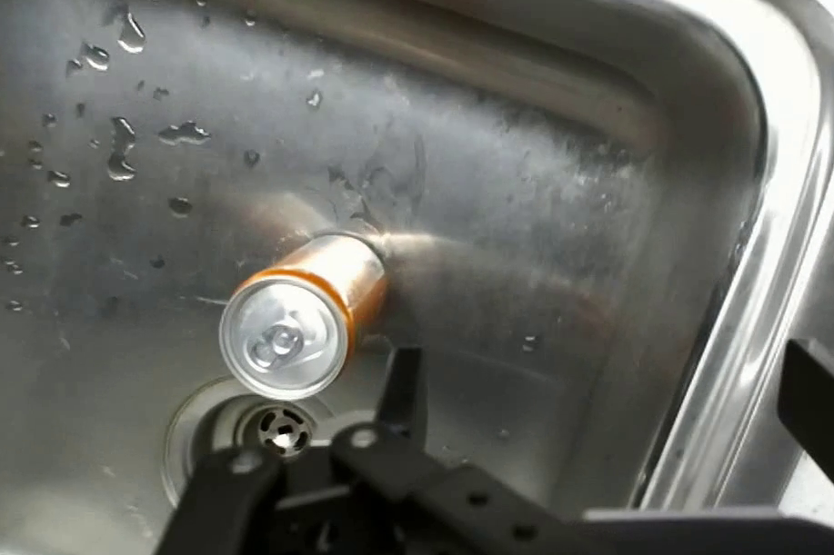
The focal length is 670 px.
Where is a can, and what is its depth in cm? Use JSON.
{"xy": [301, 312], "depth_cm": 26.9}
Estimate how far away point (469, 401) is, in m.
0.370
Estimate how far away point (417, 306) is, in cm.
36.0
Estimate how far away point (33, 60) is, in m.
0.324
